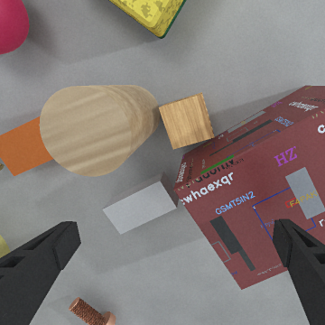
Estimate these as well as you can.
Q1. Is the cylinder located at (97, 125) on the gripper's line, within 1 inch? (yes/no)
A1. no

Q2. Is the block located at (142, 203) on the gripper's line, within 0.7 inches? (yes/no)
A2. no

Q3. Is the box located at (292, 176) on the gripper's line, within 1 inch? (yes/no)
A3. no

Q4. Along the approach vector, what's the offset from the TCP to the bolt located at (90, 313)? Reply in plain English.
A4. Ignoring sideways offset, the bolt located at (90, 313) is ahead of the fingertips along the gripper's pointing direction by 61 millimeters.

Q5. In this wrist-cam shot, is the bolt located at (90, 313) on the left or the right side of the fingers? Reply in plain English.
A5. To center on the bolt located at (90, 313), the arm must translate left.

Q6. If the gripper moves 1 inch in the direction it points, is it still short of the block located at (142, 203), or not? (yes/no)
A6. yes

